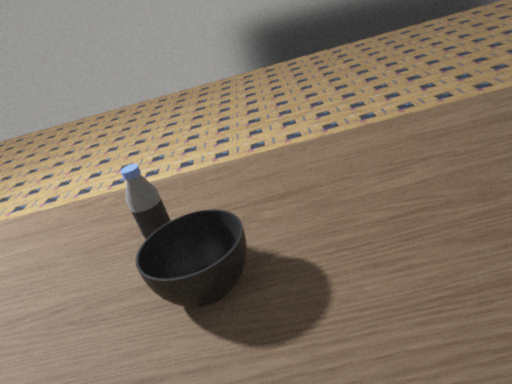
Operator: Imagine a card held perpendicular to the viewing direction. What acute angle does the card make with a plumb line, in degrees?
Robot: 29°
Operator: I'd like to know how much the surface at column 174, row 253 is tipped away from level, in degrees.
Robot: 67°
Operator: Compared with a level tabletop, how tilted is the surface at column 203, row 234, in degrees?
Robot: 72°
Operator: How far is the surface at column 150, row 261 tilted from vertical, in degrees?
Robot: 10°
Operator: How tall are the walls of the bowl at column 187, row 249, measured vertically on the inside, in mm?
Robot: 84 mm
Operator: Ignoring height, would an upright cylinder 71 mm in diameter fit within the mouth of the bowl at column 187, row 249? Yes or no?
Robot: yes
